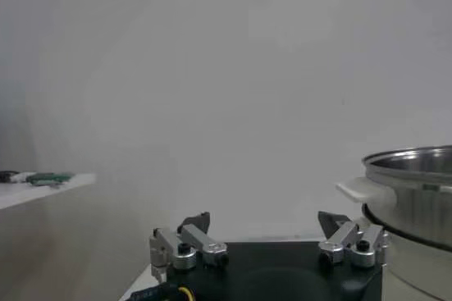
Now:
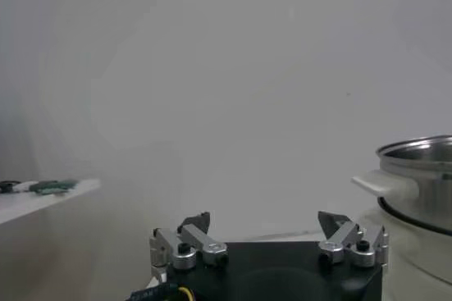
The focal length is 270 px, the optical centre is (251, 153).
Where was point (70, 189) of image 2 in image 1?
[65, 182]
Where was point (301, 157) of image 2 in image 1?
[295, 162]
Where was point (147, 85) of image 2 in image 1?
[147, 84]
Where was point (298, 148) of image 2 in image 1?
[292, 153]
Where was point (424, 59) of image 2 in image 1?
[421, 71]
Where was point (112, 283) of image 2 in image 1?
[104, 277]
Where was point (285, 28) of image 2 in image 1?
[284, 34]
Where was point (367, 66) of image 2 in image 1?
[365, 75]
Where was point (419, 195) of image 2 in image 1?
[397, 204]
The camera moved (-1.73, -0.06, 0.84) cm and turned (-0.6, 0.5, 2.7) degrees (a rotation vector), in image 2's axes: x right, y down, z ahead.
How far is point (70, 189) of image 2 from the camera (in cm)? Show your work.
Same point in image 1: (65, 182)
Lens distortion: small
With the camera's turn undone = (65, 182) rotated by (0.6, -0.5, -2.7) degrees = (63, 188)
Parallax in x = 63 − 70 = -7 px, too small to triangulate
Estimated depth ≈ 47.9 cm
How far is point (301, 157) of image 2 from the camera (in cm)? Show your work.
Same point in image 1: (295, 162)
Lens distortion: small
With the camera's turn undone = (295, 162) rotated by (0.6, -0.5, -2.7) degrees = (293, 157)
Parallax in x = 293 − 301 = -8 px, too small to triangulate
Estimated depth ≈ 64.8 cm
